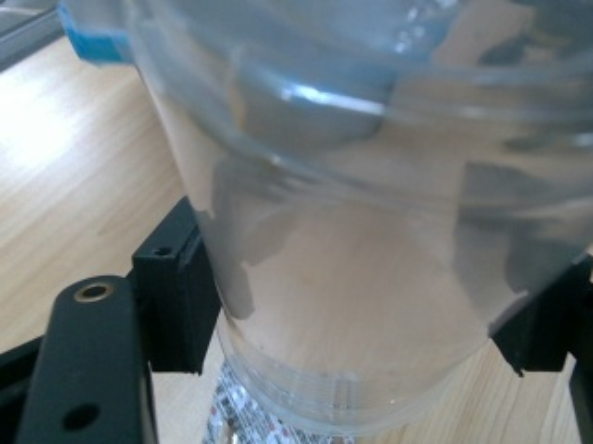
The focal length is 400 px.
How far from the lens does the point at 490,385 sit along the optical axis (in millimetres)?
227

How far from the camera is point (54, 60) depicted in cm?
39.7

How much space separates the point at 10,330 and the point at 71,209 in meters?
0.089

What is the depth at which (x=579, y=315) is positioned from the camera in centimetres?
7.5

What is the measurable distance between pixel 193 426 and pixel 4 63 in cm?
162.6

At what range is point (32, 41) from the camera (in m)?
1.462

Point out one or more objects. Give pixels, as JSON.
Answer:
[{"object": "clear plastic cup", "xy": [390, 230]}]

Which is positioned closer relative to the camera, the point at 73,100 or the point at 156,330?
the point at 156,330

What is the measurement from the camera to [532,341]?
0.079 metres

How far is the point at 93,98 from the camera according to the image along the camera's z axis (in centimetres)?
36.7

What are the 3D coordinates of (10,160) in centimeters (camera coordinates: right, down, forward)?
(-22.5, -4.9, 32.9)

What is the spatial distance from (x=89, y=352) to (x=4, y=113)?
386 mm

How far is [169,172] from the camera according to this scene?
12.56 inches

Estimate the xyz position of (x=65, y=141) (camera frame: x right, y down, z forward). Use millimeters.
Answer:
(-188, -66, 338)

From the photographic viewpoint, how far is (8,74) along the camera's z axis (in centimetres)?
38.6

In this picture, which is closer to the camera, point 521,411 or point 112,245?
point 521,411

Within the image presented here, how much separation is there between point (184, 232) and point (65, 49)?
41.7cm

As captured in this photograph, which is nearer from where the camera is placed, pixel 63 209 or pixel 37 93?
pixel 63 209
